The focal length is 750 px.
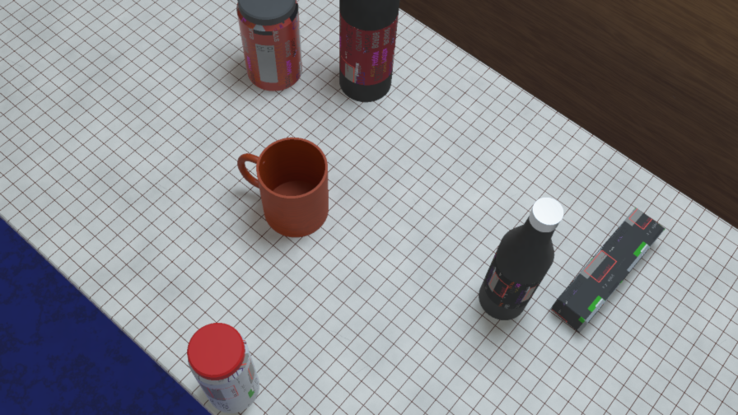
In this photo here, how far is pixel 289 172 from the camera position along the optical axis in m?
0.98

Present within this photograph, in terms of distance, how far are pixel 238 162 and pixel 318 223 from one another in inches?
4.98

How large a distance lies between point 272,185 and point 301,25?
0.960 feet

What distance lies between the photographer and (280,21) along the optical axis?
951 mm

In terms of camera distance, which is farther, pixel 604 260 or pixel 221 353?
pixel 604 260

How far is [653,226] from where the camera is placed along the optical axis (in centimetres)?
94.8

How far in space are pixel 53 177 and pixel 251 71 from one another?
0.30 meters

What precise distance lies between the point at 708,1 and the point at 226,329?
29.08 inches

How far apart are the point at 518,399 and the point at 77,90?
2.396 feet

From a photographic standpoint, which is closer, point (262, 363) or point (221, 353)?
point (221, 353)

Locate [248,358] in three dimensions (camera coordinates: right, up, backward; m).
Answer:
(-0.122, -0.153, -0.758)

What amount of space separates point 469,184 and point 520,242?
0.24 m

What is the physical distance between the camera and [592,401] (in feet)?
2.88

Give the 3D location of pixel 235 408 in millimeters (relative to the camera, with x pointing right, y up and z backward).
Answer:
(-148, -225, -835)

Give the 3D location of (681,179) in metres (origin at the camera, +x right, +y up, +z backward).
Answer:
(0.516, 0.046, -1.235)

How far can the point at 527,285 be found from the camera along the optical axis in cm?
82.1

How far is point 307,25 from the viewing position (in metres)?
1.13

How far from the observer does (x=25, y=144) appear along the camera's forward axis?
1014mm

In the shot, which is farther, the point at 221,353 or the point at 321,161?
the point at 321,161

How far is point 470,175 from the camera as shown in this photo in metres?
1.02

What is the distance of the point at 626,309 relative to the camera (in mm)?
933
